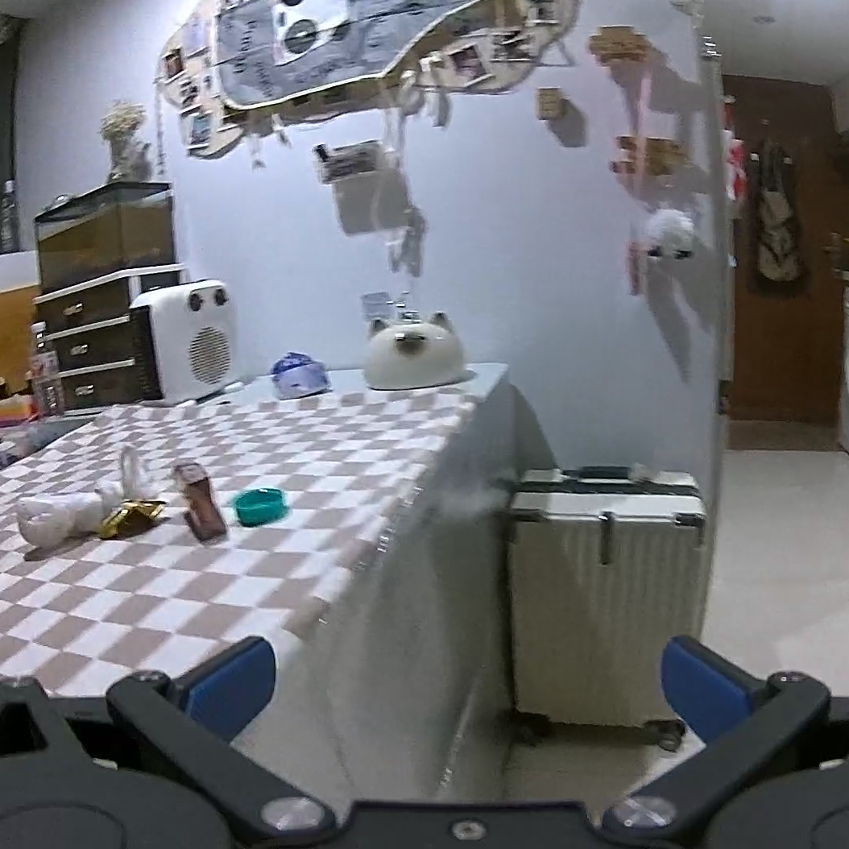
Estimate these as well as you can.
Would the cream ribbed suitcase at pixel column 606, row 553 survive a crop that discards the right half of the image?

no

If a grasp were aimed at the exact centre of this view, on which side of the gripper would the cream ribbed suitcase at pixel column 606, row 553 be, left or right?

right

